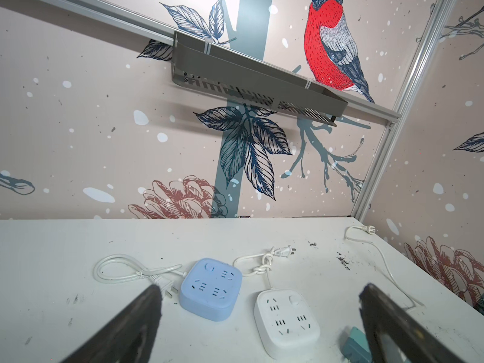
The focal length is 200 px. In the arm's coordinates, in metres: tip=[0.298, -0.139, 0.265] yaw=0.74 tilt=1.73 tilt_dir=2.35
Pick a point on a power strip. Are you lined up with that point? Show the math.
Power strip: at (288, 328)
Where the gripper would land, going straight down: below the image
Error right in the image ~ 0.103 m
Error up in the image ~ 0.172 m
Image right, in the arm's axes = (cos(yaw), sin(yaw)) = (cos(0.74), sin(0.74)) = (0.738, 0.674)
Image up, in the arm's axes = (-sin(yaw), cos(yaw)) = (-0.674, 0.738)
Move = error right * image right + error up * image up = 0.103 * (0.738, 0.674) + 0.172 * (-0.674, 0.738) = (-0.040, 0.196) m
New position = tip + move = (0.298, -0.139) + (-0.040, 0.196) = (0.258, 0.057) m
Length of the move = sqrt((-0.040)**2 + 0.196**2) = 0.200 m
Lined up (within 0.02 m)? 0.200 >= 0.02, so no
